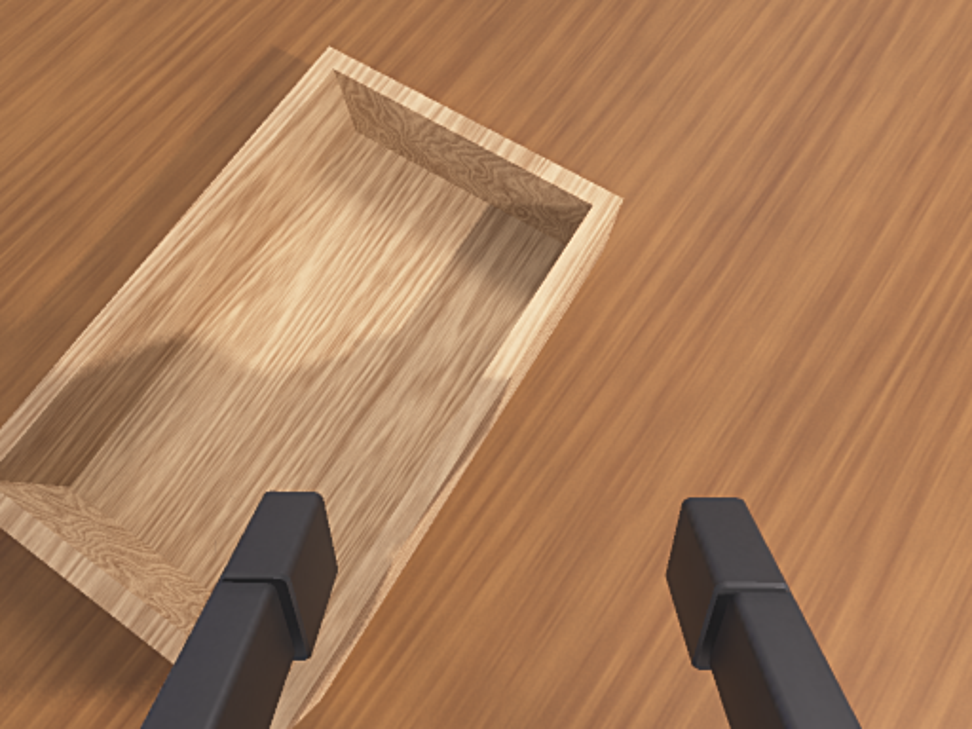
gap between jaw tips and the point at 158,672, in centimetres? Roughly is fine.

The gap is 12 centimetres.

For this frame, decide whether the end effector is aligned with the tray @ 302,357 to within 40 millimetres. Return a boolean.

false

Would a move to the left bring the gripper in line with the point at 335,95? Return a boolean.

true

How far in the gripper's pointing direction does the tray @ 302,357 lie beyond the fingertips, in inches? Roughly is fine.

That'd be 3 inches.

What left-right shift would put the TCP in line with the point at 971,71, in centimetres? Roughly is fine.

I'd say 17 centimetres right.

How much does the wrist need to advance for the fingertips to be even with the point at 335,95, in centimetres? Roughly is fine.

That'd be 12 centimetres.

